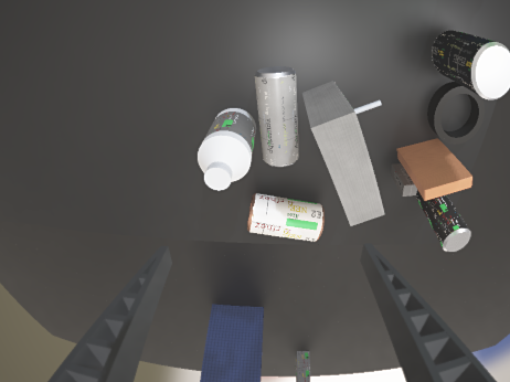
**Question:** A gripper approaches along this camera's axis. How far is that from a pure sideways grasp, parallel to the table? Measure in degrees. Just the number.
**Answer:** 53

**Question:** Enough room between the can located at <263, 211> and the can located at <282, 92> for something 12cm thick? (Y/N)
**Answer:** N

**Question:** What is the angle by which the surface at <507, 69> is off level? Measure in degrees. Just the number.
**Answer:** 0

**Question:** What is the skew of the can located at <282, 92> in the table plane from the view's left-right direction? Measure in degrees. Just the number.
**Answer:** 84

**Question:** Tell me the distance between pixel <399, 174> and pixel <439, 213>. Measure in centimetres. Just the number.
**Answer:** 9

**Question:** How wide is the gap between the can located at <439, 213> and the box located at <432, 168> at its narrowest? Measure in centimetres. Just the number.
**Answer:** 6

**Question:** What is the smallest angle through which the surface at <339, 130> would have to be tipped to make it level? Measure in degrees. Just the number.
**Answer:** 0

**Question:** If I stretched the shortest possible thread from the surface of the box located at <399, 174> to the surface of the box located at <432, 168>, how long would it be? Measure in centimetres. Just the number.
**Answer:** 1

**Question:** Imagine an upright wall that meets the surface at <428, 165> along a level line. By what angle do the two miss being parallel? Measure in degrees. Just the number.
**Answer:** 0

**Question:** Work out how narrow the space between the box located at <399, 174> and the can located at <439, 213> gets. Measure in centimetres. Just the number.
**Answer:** 5

